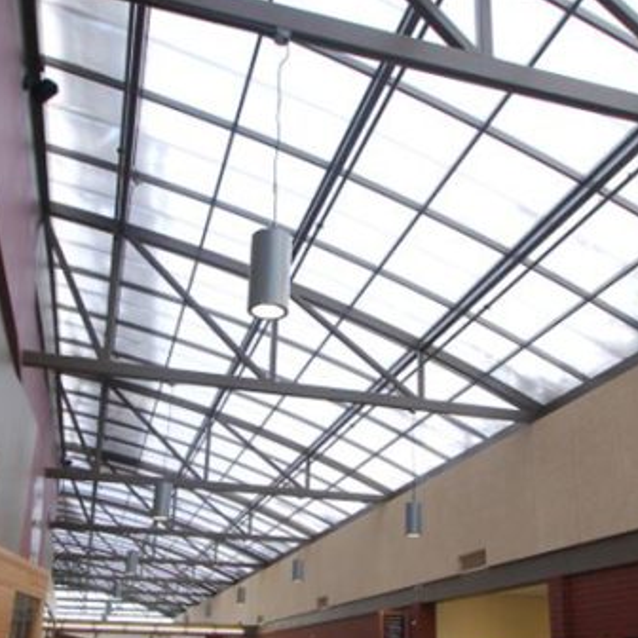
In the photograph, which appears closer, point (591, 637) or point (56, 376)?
point (591, 637)

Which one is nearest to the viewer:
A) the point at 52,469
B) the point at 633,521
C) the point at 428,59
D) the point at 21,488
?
the point at 428,59

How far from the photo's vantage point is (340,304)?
11477mm

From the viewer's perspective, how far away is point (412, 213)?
9.07 metres

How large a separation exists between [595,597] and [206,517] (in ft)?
56.0

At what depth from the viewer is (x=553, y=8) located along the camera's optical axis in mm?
6543

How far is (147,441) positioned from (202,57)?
1380cm

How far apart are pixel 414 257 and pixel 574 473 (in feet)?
12.1

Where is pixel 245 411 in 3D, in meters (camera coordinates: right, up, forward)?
(-1.44, -1.86, 16.22)

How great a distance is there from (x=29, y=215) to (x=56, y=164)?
1.04m

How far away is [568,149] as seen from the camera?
7582 mm

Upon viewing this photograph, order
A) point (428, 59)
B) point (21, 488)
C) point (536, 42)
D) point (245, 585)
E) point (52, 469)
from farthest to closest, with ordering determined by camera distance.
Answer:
point (245, 585), point (52, 469), point (21, 488), point (536, 42), point (428, 59)

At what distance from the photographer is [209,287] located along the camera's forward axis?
11951 mm

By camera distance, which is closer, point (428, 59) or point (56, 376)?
point (428, 59)

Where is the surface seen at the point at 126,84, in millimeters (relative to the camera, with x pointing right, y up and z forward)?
(-1884, 2266, 8549)

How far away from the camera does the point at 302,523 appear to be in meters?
21.8

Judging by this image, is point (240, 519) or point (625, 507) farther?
point (240, 519)

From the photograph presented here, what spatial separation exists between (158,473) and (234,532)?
280cm

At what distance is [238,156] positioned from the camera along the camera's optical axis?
9.09 m

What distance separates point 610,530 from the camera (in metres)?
9.56

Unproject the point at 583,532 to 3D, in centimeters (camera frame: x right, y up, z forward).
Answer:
(343, -276, 1014)

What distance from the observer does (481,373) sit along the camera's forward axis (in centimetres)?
1165

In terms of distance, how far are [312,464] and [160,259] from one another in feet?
25.4
